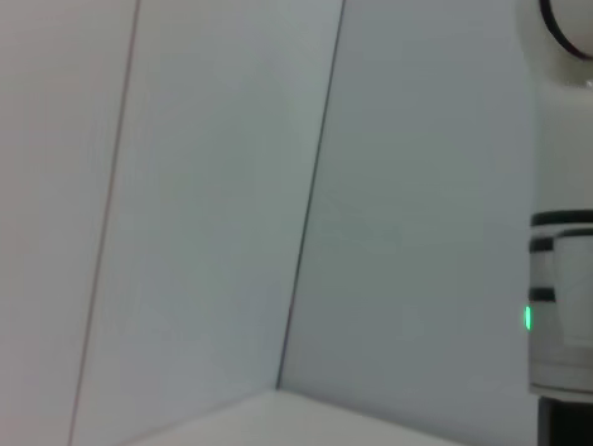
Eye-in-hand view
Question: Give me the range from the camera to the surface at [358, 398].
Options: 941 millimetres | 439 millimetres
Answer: 941 millimetres

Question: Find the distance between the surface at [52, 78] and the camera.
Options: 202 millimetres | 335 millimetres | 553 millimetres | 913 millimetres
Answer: 553 millimetres

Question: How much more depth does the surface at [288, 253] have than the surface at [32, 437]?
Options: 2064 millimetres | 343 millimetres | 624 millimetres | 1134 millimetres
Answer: 343 millimetres

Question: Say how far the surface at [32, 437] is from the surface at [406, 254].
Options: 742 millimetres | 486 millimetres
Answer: 486 millimetres

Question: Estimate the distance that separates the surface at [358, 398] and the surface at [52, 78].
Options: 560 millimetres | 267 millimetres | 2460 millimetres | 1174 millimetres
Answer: 560 millimetres

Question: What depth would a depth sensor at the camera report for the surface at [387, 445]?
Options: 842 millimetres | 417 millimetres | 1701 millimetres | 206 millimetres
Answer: 842 millimetres

